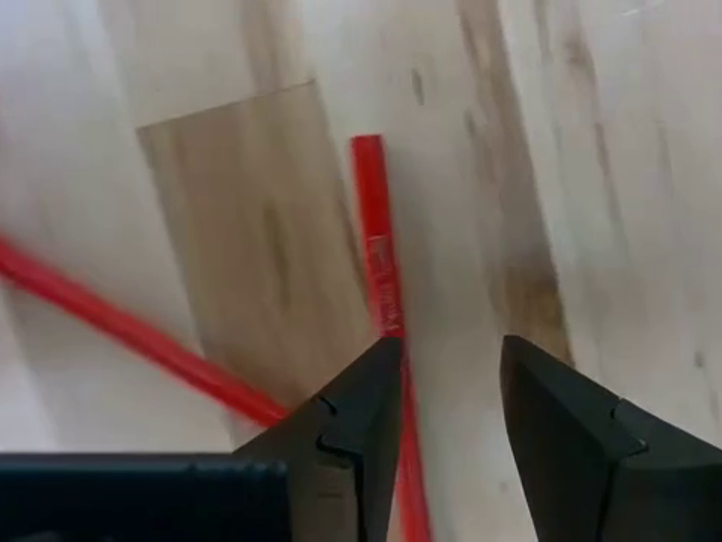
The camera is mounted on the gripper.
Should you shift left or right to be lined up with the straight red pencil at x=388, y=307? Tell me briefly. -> The answer is left.
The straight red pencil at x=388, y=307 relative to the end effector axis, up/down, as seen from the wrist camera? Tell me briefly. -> Offset is 0.008 m up.
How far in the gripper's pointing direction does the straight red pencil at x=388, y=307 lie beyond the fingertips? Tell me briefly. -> The straight red pencil at x=388, y=307 is 0.010 m ahead.
